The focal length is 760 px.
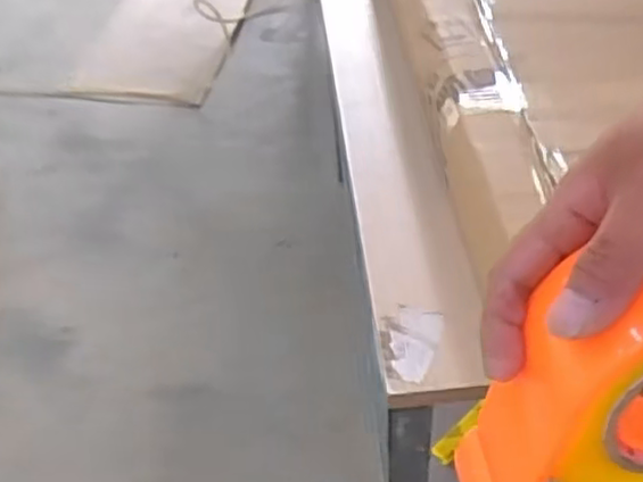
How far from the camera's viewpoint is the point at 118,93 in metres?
2.218

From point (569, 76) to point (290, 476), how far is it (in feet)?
2.876

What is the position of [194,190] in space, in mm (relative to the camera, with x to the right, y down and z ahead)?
(-293, -113, 1939)

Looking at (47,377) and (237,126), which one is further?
(237,126)

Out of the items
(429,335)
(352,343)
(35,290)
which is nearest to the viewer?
(429,335)

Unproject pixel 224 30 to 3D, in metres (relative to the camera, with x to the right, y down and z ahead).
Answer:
(-0.250, -0.576, 2.290)

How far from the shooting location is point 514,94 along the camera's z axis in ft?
2.263

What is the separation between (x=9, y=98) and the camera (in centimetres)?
219.4

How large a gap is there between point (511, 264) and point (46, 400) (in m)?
1.416

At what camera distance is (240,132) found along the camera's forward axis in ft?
6.805

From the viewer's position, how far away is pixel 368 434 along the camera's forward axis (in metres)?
1.329

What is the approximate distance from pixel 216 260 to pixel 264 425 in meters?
0.487

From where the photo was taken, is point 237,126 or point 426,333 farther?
point 237,126

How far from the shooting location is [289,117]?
2158mm

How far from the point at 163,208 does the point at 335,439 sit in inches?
31.23

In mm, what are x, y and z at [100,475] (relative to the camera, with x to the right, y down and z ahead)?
(-364, 398, 1323)

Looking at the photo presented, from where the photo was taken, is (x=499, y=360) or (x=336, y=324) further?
(x=336, y=324)

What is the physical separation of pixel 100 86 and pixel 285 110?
0.487 m

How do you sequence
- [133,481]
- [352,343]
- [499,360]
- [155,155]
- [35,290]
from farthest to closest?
[155,155]
[35,290]
[352,343]
[133,481]
[499,360]

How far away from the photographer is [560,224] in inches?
11.43

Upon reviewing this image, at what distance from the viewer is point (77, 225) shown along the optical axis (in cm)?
188.4

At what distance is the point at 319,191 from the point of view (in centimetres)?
199.8

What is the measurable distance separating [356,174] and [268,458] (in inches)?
27.11
